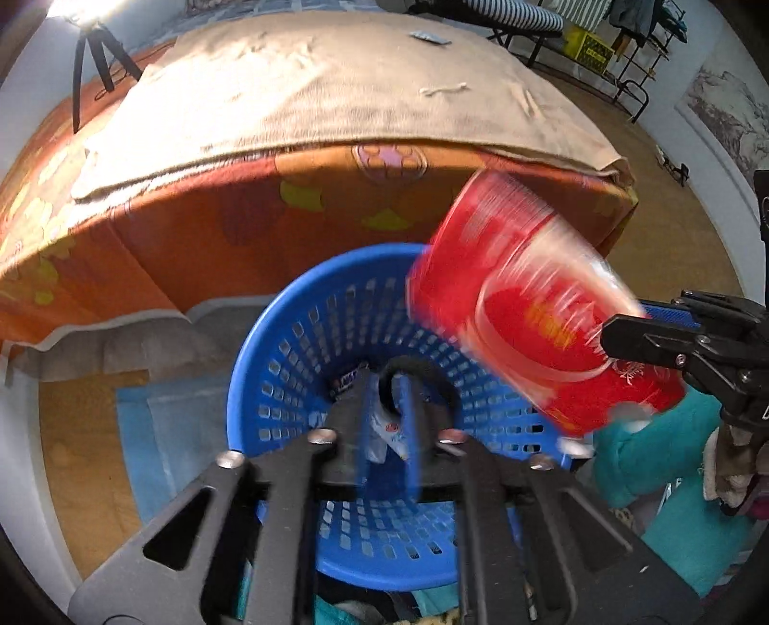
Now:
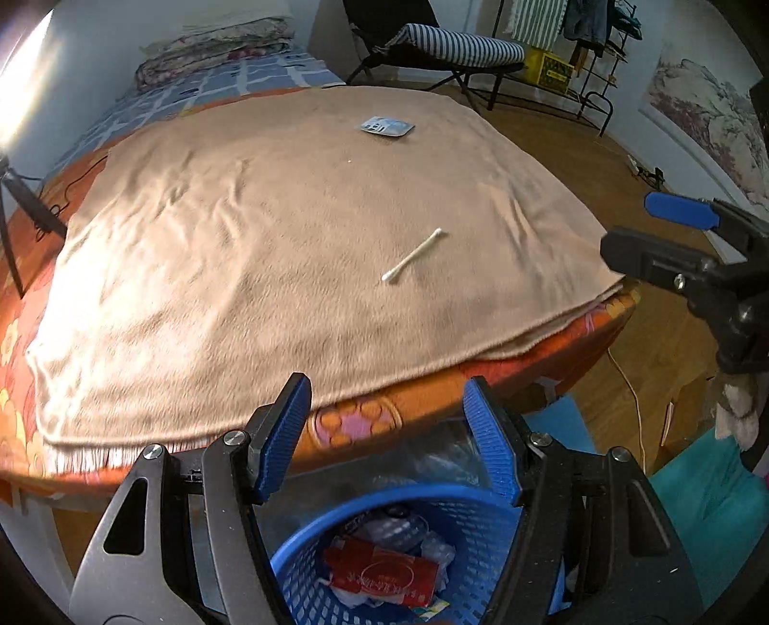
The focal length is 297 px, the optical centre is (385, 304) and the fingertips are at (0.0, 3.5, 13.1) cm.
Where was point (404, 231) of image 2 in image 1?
[438, 80]
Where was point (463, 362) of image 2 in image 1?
[477, 146]
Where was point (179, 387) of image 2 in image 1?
[254, 123]
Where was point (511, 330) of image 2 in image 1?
[516, 144]
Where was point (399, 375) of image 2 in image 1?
[428, 135]
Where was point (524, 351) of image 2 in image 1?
[527, 160]
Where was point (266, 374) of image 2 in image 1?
[325, 120]
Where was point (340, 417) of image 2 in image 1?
[379, 149]
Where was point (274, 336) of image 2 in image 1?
[335, 103]
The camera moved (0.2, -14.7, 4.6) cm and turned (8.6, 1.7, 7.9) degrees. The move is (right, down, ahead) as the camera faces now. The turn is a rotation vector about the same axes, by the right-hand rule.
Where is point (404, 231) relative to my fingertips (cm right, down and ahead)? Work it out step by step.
In image 1: (438, 80)
Lens distortion: too large to triangulate
Estimated depth ≈ 23.8 cm
Right of the camera ≈ 1.6 cm
Down from the camera ≈ -6.0 cm
From the fingertips = (right, down, depth) - fingertips = (1.6, -6.0, 23.8) - (0.0, 3.5, 13.1) = (1.6, -9.5, 10.7) cm
Between the fingers? no
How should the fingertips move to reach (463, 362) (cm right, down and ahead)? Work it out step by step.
In image 1: (477, 146)
Lens distortion: too large to triangulate
Estimated depth ≈ 19.3 cm
Right of the camera ≈ 5.3 cm
Down from the camera ≈ 3.9 cm
From the fingertips = (right, down, depth) - fingertips = (5.3, 3.9, 19.3) - (0.0, 3.5, 13.1) = (5.3, 0.4, 6.2) cm
Between the fingers? no
